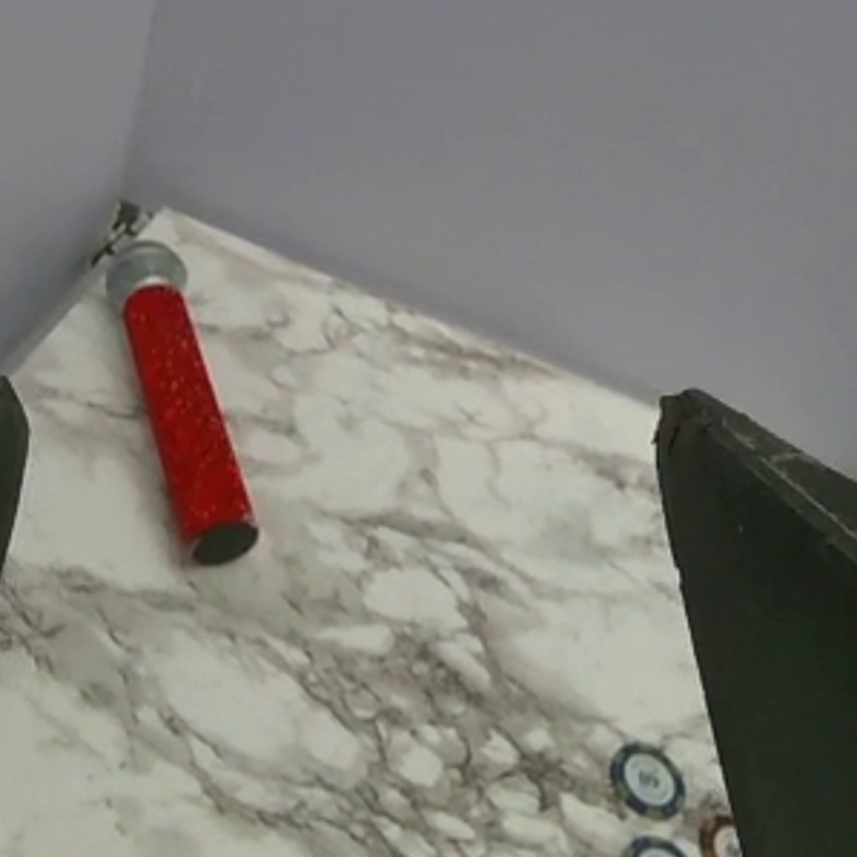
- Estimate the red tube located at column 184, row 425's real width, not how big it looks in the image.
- About 4.0 centimeters.
